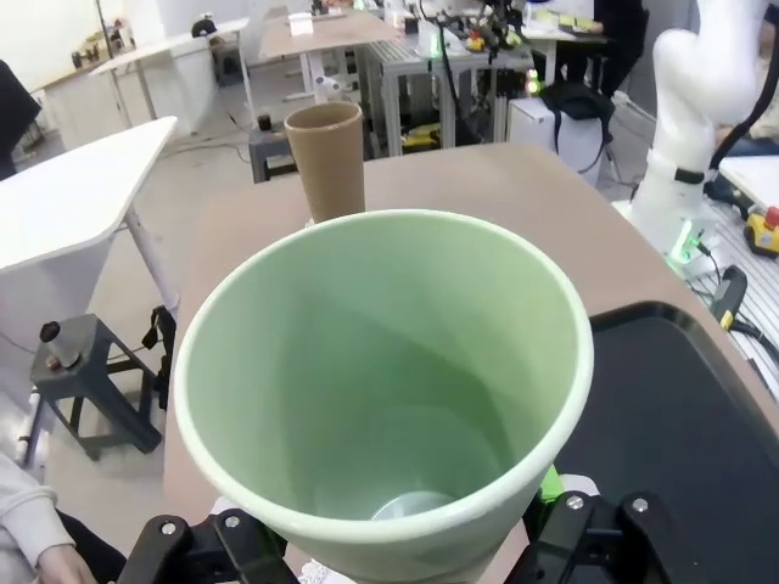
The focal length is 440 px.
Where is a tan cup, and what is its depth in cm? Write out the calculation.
Pixel: (328, 158)
Edge pixels: (297, 167), (362, 151)
Apparent span = sqrt((362 - 297)**2 + (167 - 151)**2) = 67 px
Physical span ~ 7.5 cm
Distance from the camera = focal length * physical span / apparent span = 440 * 7.5 / 67 = 49.3 cm
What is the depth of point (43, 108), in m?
2.984
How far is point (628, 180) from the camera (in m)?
2.284
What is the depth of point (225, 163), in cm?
276.6
